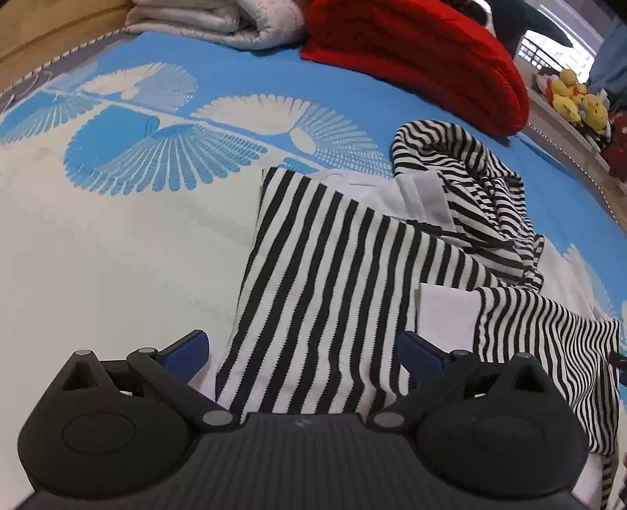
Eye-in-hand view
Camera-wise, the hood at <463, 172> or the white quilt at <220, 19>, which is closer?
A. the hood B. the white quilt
A
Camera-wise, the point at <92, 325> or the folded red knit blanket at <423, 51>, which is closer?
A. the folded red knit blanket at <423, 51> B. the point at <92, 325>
B
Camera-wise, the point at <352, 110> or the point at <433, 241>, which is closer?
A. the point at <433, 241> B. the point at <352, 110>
A
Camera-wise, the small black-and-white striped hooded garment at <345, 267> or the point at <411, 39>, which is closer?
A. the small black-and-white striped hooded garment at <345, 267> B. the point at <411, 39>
A
